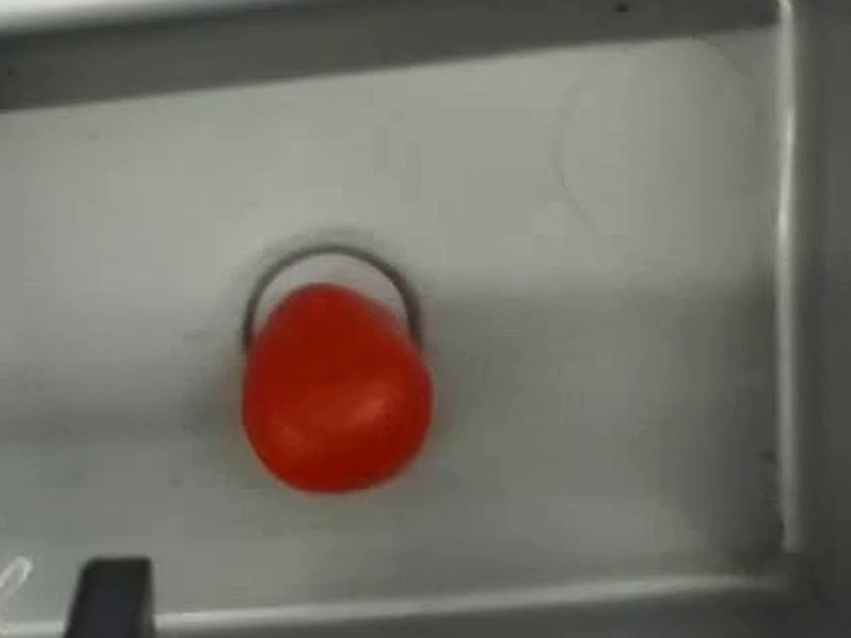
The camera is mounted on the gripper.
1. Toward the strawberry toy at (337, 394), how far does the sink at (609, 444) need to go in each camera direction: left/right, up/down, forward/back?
Left: 6.5 centimetres / up: 1.0 centimetres / back: 4.1 centimetres
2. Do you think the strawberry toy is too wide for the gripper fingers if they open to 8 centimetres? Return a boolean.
False
